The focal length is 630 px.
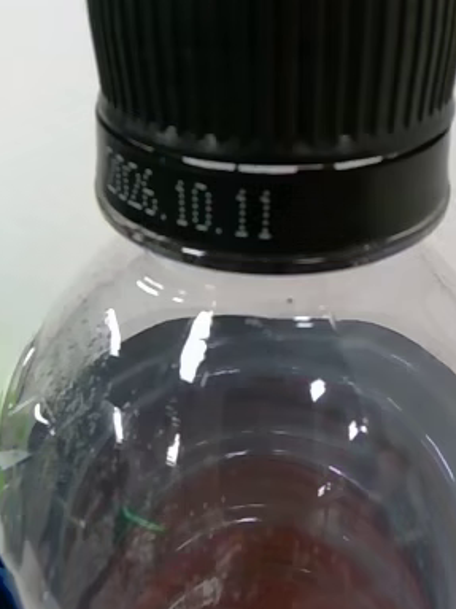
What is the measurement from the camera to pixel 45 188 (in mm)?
288

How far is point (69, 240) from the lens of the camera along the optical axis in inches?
11.44

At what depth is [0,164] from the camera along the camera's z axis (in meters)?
0.304

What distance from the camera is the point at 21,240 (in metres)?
0.316

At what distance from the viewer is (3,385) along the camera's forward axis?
1.272 ft

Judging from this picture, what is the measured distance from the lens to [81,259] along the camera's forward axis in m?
0.291

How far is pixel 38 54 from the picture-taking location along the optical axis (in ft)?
0.842

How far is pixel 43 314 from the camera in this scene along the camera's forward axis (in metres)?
0.327

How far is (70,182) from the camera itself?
0.275m
